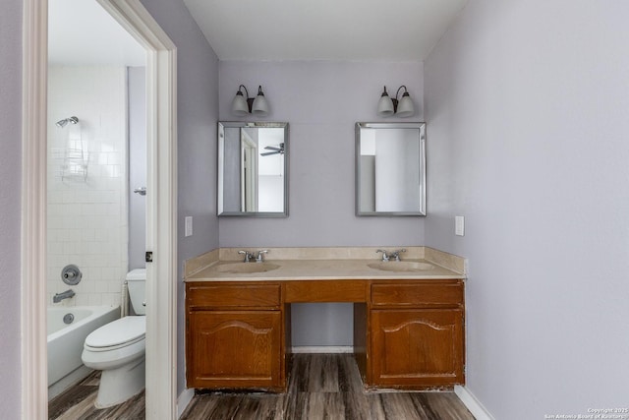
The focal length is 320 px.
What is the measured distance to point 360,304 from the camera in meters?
2.17

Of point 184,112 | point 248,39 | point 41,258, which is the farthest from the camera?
point 248,39

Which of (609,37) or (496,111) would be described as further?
(496,111)

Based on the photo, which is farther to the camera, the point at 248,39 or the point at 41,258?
the point at 248,39

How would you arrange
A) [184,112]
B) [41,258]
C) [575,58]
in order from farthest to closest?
[184,112] → [575,58] → [41,258]

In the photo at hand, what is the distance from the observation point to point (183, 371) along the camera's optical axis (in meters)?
1.86

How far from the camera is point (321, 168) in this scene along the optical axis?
2.51 m

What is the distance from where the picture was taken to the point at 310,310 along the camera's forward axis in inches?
99.7

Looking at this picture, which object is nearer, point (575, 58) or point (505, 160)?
point (575, 58)

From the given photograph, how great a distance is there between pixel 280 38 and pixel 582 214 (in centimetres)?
200

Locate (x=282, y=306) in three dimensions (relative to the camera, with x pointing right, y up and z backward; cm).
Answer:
(-19, -57, -191)

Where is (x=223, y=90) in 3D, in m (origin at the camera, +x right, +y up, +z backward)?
(-0.71, 0.93, -2.50)

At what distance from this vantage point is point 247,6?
1.87m

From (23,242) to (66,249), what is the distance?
2.19m

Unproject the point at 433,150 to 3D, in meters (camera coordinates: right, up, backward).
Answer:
(0.89, 0.45, -2.37)

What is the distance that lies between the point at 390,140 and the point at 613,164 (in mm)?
1639

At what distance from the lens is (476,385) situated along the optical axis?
1771 mm

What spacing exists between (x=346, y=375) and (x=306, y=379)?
0.28 m

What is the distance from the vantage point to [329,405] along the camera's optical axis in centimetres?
187

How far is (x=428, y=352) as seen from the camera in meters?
1.90

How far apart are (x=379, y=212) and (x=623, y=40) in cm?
169

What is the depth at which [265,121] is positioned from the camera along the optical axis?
8.18 ft

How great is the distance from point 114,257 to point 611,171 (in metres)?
3.05
